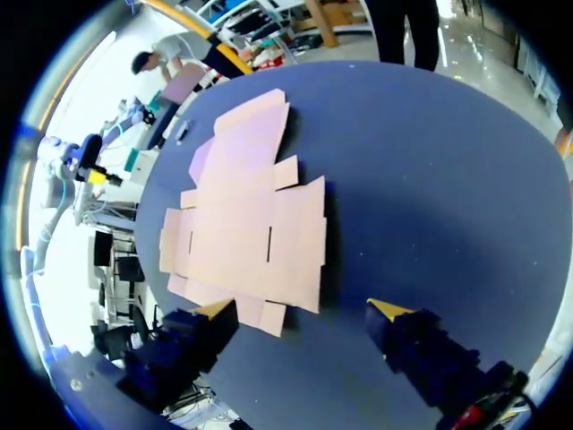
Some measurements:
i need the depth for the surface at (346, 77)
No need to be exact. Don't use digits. two hundred thirty-seven millimetres
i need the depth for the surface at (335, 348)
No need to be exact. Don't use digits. one hundred seventy millimetres
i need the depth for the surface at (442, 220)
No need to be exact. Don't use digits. one hundred forty-eight millimetres
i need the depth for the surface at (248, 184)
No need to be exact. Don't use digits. two hundred seventy millimetres
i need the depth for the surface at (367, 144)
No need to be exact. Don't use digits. two hundred millimetres
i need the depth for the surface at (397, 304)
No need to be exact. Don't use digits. one hundred fifty-four millimetres
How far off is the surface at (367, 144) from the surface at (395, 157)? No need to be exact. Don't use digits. thirty-eight millimetres
